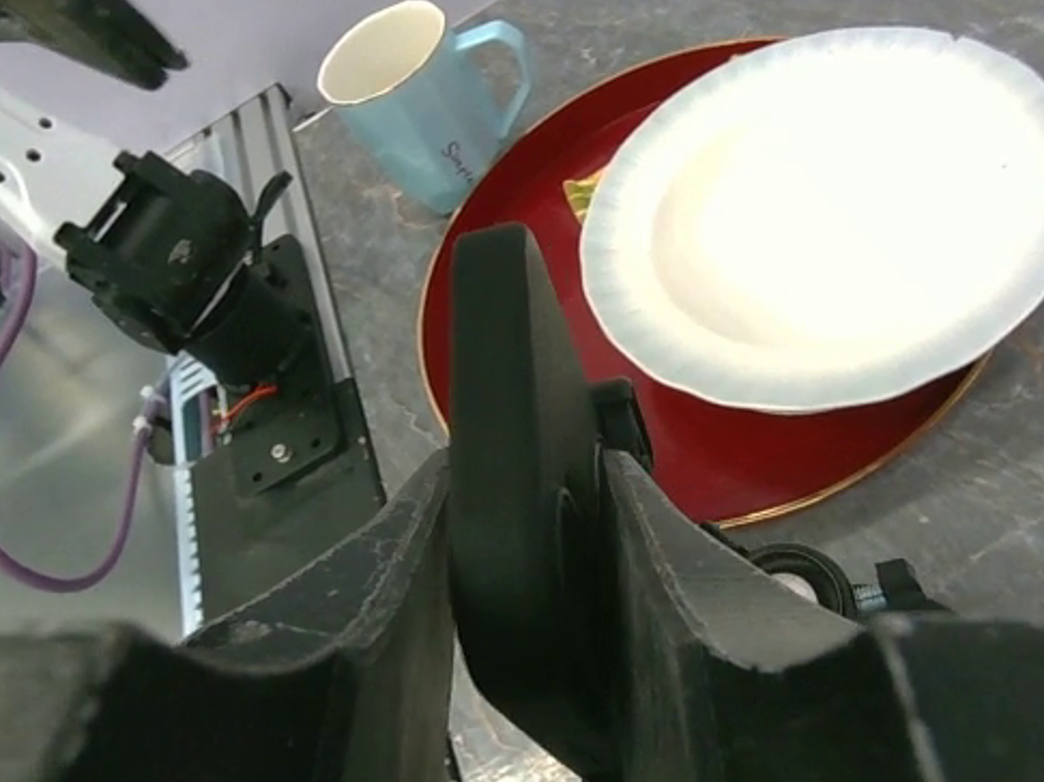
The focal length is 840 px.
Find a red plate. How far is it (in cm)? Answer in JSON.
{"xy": [731, 465], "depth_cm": 36.7}
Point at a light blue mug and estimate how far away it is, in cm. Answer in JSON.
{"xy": [402, 82], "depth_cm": 44.6}
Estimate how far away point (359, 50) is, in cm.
49.2
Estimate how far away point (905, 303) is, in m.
0.34
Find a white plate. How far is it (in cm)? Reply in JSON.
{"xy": [841, 213], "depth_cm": 39.0}
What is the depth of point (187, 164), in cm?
72.0
